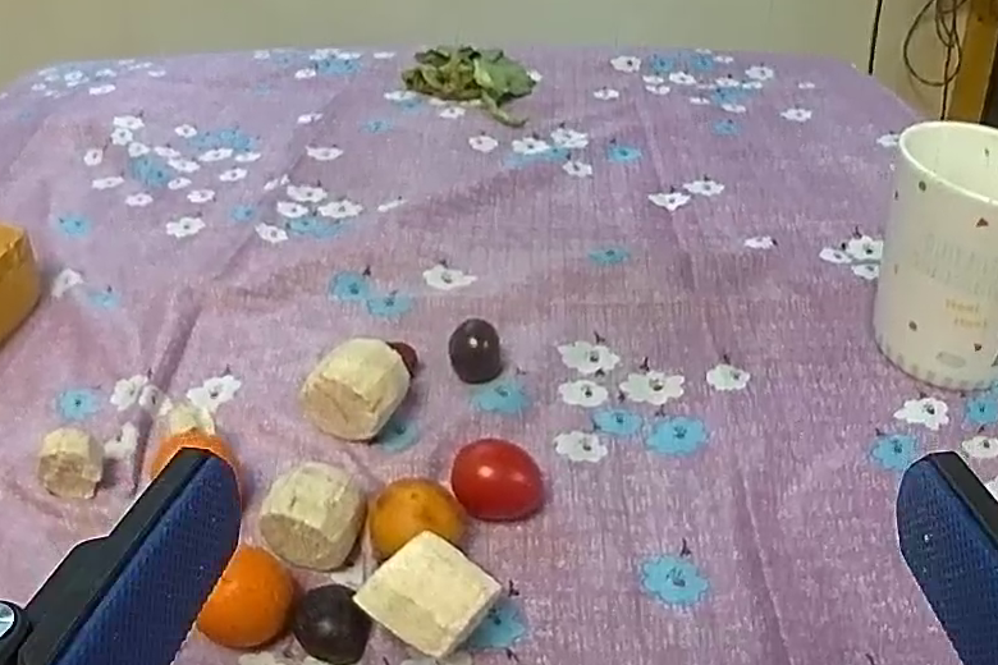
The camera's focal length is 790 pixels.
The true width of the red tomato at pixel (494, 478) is 3.2 centimeters.
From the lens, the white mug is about 28.8 centimeters away.
